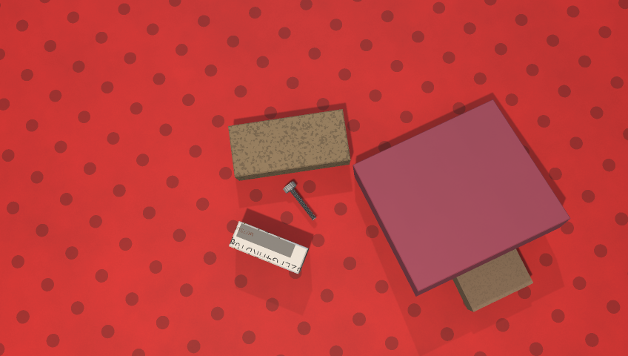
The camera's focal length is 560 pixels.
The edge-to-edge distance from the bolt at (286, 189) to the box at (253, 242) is 1.9 centimetres.
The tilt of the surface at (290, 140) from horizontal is 0°.
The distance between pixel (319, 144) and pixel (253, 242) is 8.1 centimetres.
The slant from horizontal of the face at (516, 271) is 0°.
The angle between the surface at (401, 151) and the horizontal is 13°.
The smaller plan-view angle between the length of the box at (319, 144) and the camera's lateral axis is 8°.
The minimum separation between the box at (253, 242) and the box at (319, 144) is 3.1 centimetres.
